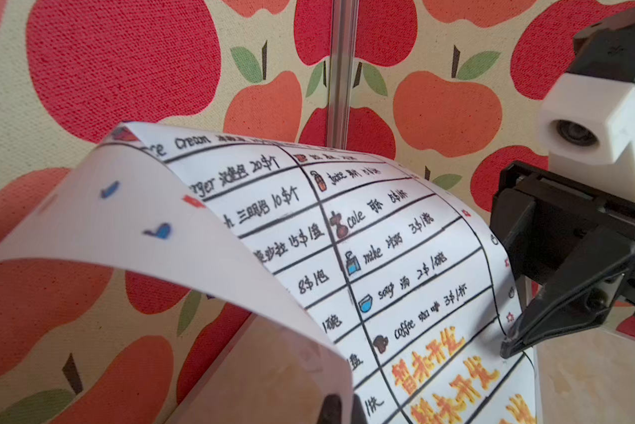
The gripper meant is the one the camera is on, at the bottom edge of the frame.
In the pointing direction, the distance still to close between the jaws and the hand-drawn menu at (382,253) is 69 millimeters.
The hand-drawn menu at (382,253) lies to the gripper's right.
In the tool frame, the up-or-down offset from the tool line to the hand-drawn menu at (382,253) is 5 millimeters up.
